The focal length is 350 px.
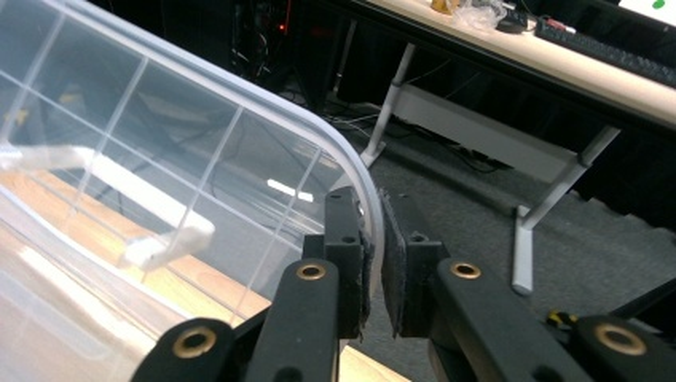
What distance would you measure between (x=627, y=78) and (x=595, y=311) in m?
0.870

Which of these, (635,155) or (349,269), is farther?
(635,155)

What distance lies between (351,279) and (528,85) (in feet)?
2.650

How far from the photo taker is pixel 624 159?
1625 millimetres

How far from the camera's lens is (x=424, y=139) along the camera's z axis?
189.0 cm

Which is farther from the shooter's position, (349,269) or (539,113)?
(539,113)

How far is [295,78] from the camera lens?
1.825 metres

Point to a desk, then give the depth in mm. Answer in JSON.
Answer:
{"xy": [550, 54], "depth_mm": 855}

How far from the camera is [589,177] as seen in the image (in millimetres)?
1741

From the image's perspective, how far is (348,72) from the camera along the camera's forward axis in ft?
5.960

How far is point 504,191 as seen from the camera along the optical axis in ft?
5.596

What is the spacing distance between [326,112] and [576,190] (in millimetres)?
1383

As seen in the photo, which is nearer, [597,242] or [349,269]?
[349,269]

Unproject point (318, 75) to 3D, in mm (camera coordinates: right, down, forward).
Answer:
(-91, -571, 1693)

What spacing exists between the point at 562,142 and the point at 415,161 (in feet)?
2.035

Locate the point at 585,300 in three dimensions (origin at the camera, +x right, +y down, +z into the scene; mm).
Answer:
(953, 414, 1311)

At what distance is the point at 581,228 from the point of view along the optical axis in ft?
5.347

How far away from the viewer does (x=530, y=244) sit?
4.669 ft
